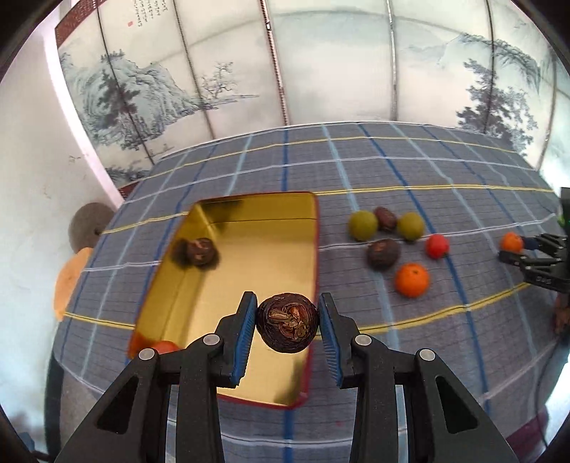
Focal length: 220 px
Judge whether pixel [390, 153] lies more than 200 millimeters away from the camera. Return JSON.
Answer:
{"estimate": true}
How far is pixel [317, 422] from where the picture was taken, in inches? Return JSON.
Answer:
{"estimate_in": 5.6}
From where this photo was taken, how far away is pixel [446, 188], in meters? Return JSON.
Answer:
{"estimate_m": 0.310}
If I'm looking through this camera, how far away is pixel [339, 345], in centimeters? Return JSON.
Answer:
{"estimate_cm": 7.4}
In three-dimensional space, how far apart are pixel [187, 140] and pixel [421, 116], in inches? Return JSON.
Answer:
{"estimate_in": 50.0}
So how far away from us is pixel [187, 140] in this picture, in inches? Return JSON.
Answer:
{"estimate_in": 44.2}
